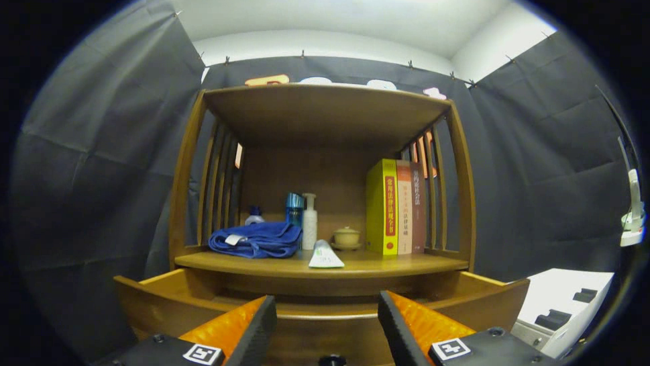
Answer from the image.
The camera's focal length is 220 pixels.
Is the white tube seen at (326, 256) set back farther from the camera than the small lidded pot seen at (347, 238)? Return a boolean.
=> false
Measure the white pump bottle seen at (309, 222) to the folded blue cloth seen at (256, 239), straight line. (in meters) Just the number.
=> 0.229
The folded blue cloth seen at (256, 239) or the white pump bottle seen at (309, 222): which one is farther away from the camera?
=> white pump bottle
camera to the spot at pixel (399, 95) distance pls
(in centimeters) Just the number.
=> 42.2
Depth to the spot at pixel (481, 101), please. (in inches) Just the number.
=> 47.3
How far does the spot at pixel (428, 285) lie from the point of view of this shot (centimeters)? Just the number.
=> 39.1
